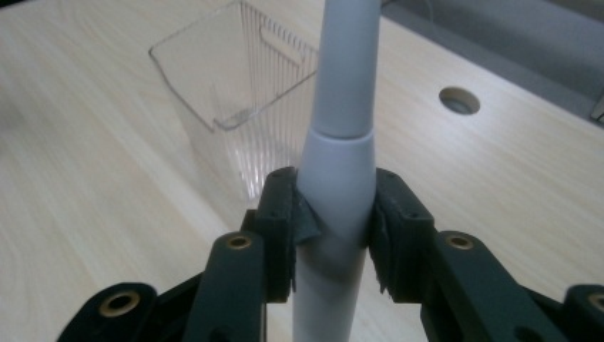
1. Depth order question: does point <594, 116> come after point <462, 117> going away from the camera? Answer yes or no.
yes
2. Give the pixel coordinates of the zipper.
not found
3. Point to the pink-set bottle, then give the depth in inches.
pink-set bottle not visible
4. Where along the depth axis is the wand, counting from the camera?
about 3.3 inches
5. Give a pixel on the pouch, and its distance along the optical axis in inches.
not in the image
